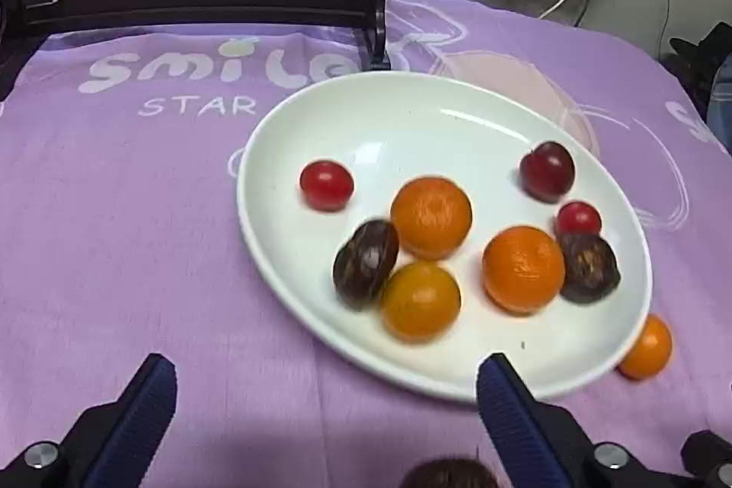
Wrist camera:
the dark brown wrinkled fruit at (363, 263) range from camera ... 206 millimetres
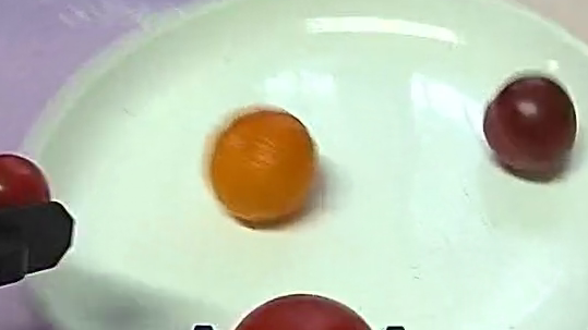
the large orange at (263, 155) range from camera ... 248 millimetres
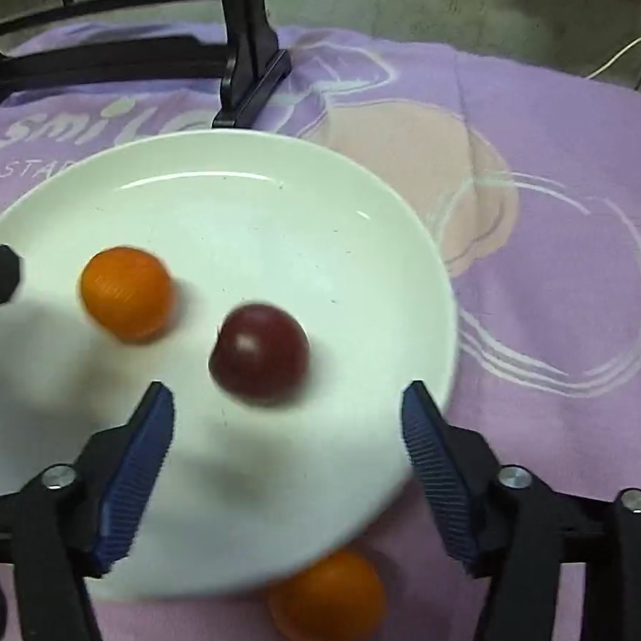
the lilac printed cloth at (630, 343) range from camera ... 174 millimetres
